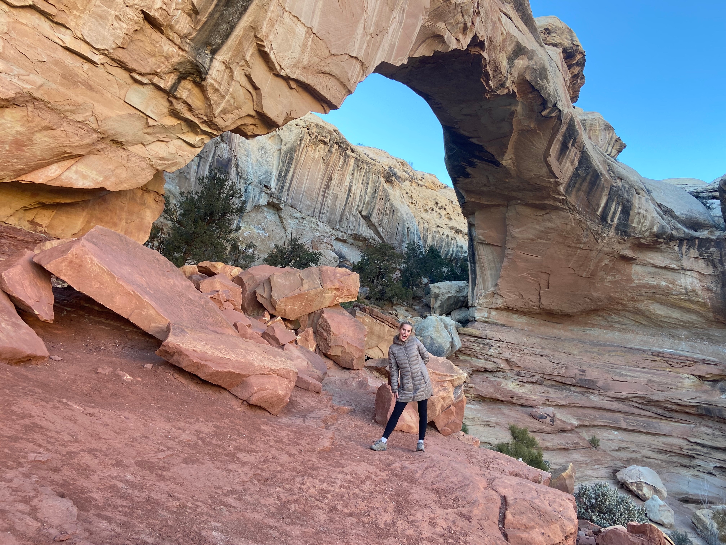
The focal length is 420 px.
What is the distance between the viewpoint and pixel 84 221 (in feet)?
25.1

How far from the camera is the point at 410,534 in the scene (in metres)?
2.93

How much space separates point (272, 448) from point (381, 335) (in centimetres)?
844

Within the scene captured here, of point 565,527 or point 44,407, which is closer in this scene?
point 44,407

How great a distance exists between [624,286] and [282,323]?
1530 cm

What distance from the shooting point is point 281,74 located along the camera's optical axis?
23.5ft

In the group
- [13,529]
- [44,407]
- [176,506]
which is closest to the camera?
[13,529]

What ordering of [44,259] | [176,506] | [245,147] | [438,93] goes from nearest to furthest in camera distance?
[176,506]
[44,259]
[438,93]
[245,147]

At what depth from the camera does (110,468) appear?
252 cm

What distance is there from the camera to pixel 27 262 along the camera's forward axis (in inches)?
169

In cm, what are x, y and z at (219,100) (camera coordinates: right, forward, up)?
(-233, 686, 279)

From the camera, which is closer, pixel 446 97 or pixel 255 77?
pixel 255 77

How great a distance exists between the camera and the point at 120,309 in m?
4.42

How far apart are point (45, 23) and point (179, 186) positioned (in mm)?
19272

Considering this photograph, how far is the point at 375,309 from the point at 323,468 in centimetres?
985

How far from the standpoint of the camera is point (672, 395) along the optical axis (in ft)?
49.8

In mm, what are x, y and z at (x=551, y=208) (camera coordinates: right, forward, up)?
(7445, 16672, 2532)

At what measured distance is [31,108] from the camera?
5.31m

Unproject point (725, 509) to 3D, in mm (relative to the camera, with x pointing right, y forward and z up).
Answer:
(8577, 9977, -5605)

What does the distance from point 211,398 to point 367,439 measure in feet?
5.93

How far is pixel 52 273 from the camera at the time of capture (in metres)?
4.47

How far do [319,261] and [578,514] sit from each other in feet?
67.8

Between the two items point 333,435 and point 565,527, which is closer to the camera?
point 565,527
